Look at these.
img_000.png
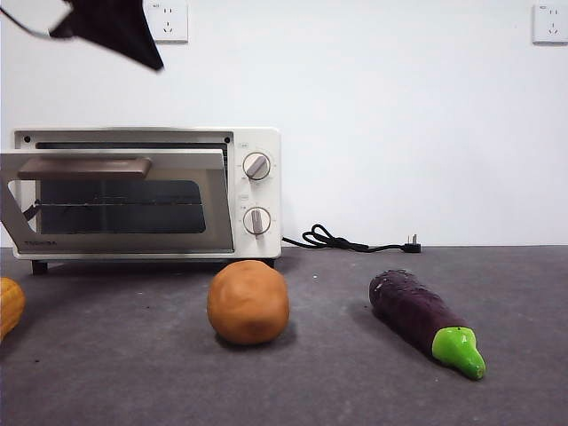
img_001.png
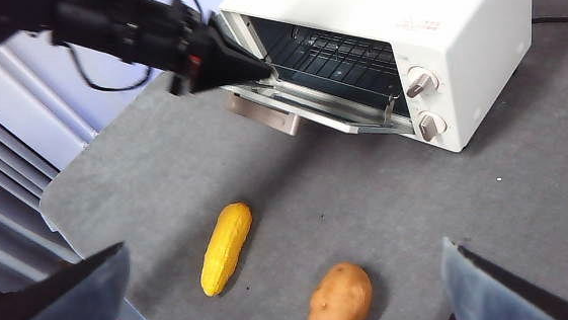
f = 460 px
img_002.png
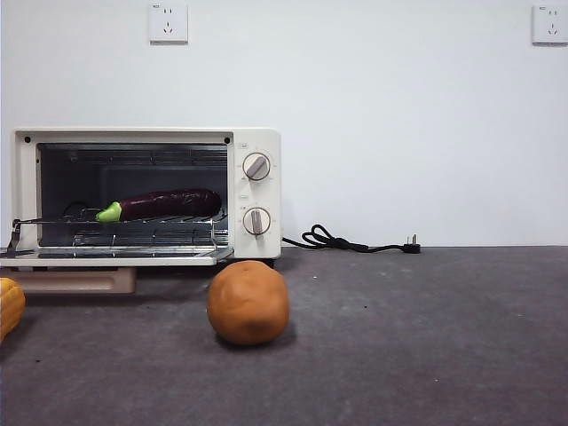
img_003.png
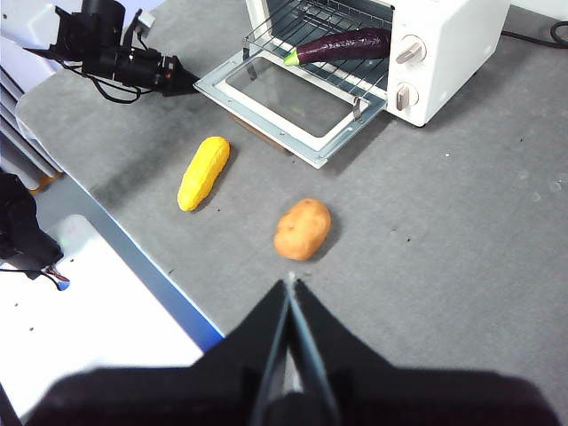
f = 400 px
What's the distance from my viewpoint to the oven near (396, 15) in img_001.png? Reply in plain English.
49.4 cm, roughly.

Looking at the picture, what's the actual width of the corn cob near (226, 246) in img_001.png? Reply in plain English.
Around 4.7 cm, I'd say.

